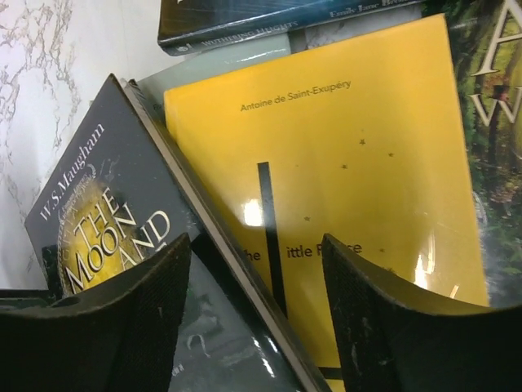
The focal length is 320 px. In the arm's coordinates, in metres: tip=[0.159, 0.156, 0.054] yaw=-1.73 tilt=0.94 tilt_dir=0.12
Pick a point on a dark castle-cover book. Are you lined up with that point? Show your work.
Dark castle-cover book: at (111, 206)
Going straight down, the gripper lands at: (266, 237)
Error right in the image: about -0.091 m
Error up in the image: about 0.016 m
Image right, in the arm's axes = (cos(yaw), sin(yaw)) = (cos(-1.73), sin(-1.73)) = (-0.159, -0.987)
Image up, in the arm's axes = (-sin(yaw), cos(yaw)) = (0.987, -0.159)
Move = error right * image right + error up * image up = -0.091 * (-0.159, -0.987) + 0.016 * (0.987, -0.159) = (0.030, 0.087) m
Target = tip + move = (0.159, 0.156) + (0.030, 0.087) = (0.189, 0.243) m
Distance to move = sqrt(0.030^2 + 0.087^2) = 0.092 m
Lined up (within 0.02 m)? 0.092 >= 0.02, so no
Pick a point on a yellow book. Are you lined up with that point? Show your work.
Yellow book: at (336, 139)
Going straight down, the gripper lands at: (266, 237)
Error right in the image: about 0.036 m
Error up in the image: about 0.047 m
Image right, in the arm's axes = (cos(yaw), sin(yaw)) = (cos(-1.73), sin(-1.73)) = (-0.159, -0.987)
Image up, in the arm's axes = (-sin(yaw), cos(yaw)) = (0.987, -0.159)
Move = error right * image right + error up * image up = 0.036 * (-0.159, -0.987) + 0.047 * (0.987, -0.159) = (0.041, -0.043) m
Target = tip + move = (0.159, 0.156) + (0.041, -0.043) = (0.200, 0.113) m
Distance to move = sqrt(0.041^2 + (-0.043)^2) = 0.059 m
Lined up (within 0.02 m)? 0.059 >= 0.02, so no
